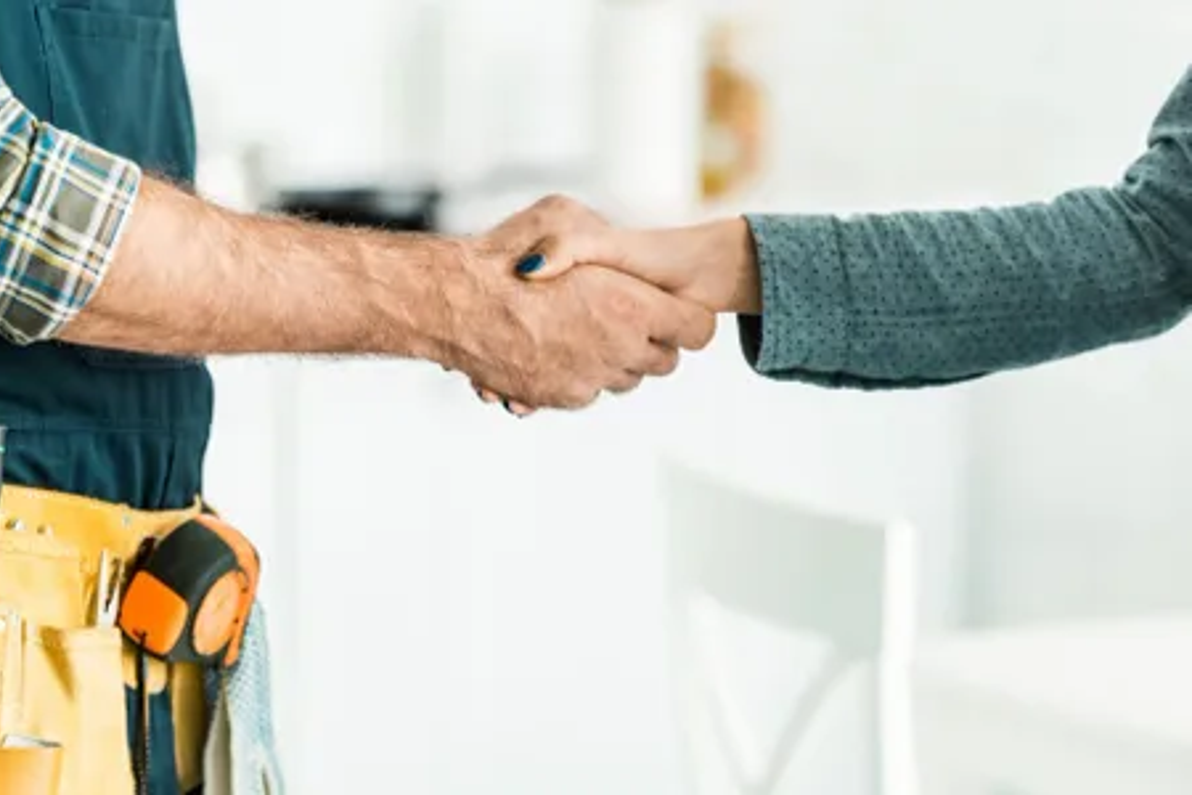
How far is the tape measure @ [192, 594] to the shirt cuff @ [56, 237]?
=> The straight-line distance between the tape measure @ [192, 594] and the shirt cuff @ [56, 237] is 0.24 m.
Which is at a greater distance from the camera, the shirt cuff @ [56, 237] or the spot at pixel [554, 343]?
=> Between the shirt cuff @ [56, 237] and the spot at pixel [554, 343], the one lying at greater depth is the spot at pixel [554, 343].
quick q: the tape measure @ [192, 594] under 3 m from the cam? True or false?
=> true
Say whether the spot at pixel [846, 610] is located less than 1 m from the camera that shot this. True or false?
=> false
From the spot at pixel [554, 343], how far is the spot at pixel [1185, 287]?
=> A string stretched from the spot at pixel [554, 343] to the spot at pixel [1185, 287] would measure 0.41 m.
